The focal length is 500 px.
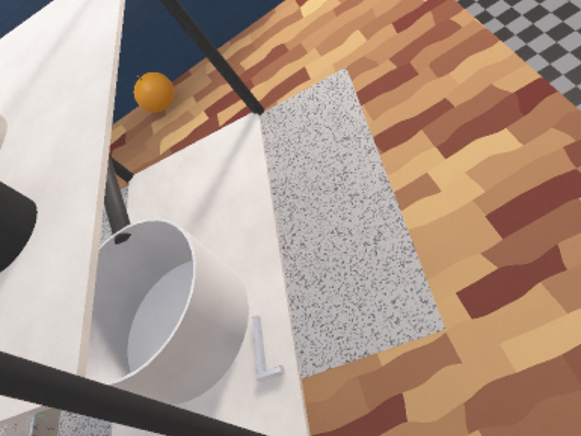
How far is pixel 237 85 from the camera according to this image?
0.634 m

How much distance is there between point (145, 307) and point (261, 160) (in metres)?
0.226

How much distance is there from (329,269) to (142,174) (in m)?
0.363

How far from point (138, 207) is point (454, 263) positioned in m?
0.443

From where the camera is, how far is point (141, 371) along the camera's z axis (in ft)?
1.411

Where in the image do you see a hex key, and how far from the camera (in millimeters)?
(261,356), 481 millimeters

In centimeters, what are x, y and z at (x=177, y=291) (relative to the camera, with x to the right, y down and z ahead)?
(-13.1, 8.5, 58.0)

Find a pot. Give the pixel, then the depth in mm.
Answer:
[156, 303], 587 mm

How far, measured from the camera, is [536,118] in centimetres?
48.0

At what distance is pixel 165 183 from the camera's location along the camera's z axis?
0.698 meters

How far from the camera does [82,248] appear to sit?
284 mm

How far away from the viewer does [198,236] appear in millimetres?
614

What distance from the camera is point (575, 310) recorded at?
38.6cm

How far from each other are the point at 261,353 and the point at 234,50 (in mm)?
502

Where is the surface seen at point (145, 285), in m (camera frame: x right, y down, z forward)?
(-0.173, 0.081, 0.596)

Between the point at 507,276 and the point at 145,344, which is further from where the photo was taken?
the point at 145,344

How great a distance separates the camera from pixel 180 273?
0.592 m
